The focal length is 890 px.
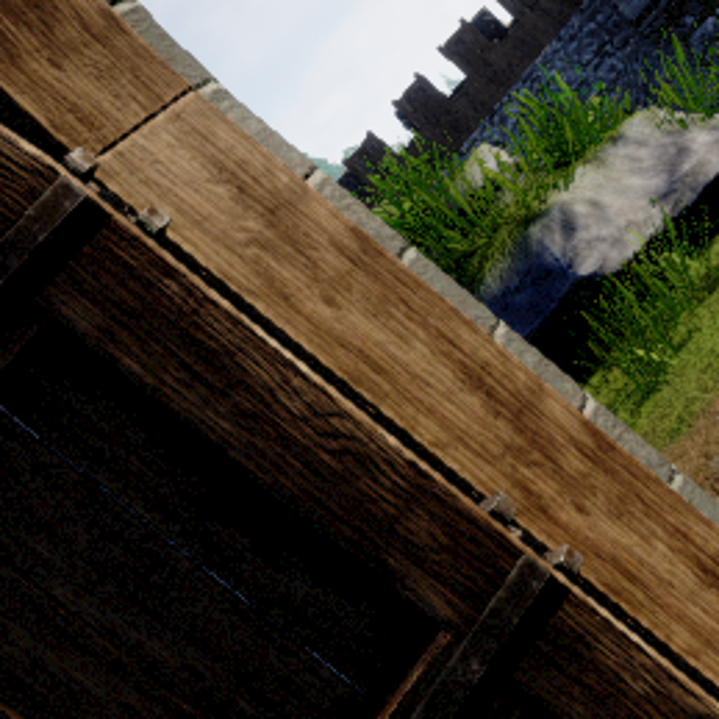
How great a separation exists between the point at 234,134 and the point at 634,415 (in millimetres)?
2886

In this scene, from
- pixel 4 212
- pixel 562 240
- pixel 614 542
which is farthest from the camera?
pixel 562 240

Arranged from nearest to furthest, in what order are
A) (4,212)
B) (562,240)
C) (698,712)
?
(4,212)
(698,712)
(562,240)

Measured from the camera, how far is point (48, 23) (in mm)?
2085

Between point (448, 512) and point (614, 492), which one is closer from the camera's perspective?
point (448, 512)

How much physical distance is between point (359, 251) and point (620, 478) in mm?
902

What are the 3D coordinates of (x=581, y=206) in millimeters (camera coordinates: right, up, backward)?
(1470, 1023, -5648)

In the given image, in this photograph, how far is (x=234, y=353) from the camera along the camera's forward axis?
5.87 ft

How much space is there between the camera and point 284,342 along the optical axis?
2076mm

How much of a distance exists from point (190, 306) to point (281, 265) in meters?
0.41

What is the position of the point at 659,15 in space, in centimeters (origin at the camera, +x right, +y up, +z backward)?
(804, 925, -2227)

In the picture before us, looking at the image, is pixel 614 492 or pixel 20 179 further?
pixel 614 492

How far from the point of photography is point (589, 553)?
7.13ft

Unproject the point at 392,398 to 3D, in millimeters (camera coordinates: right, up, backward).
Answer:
(87, -79, -2117)

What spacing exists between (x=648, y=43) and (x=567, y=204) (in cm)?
1976

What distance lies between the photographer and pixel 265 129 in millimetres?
2583

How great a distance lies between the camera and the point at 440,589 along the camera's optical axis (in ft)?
5.99

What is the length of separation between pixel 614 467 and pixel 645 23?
2303cm

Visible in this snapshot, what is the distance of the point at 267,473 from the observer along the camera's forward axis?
1790 mm

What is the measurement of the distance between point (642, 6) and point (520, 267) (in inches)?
777

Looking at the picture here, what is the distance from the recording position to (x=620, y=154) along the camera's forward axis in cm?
608

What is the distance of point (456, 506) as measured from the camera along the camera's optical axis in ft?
6.02

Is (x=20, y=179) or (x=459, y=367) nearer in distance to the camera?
(x=20, y=179)
